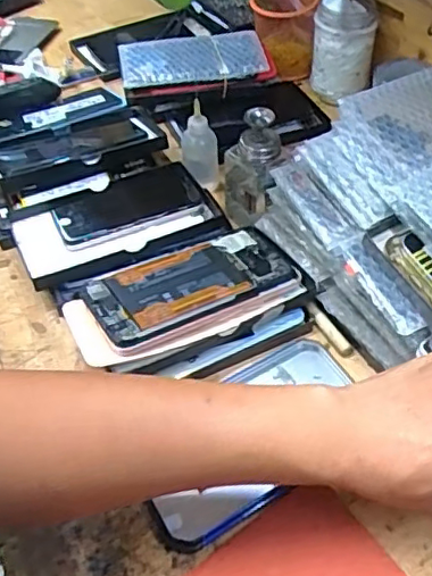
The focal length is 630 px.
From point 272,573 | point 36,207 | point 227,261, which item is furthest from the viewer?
point 36,207

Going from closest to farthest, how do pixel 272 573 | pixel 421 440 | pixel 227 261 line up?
1. pixel 421 440
2. pixel 272 573
3. pixel 227 261

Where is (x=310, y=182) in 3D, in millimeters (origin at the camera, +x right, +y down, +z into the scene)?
(80, -90, 525)

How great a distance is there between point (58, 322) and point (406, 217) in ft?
0.991

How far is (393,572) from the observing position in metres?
0.421

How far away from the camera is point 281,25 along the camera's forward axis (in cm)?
83.5

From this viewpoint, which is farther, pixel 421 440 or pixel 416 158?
pixel 416 158

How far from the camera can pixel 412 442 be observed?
37.4 cm

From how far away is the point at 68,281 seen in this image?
1.840 ft

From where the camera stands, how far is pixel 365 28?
683 millimetres

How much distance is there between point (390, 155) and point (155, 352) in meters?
0.231

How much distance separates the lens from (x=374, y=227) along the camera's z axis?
1.549 feet

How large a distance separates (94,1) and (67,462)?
0.815m

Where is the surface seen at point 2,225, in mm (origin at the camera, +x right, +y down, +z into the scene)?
(-198, -60, 610)

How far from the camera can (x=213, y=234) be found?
0.581m

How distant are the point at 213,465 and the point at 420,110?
1.023 ft

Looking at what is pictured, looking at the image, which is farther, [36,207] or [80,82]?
[80,82]

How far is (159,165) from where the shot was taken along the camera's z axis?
676 millimetres

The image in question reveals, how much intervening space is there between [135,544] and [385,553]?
0.536 ft

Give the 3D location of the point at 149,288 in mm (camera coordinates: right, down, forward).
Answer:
(-52, -1, 515)

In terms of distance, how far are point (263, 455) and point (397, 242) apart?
189 millimetres

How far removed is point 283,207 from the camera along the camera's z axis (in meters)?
0.556
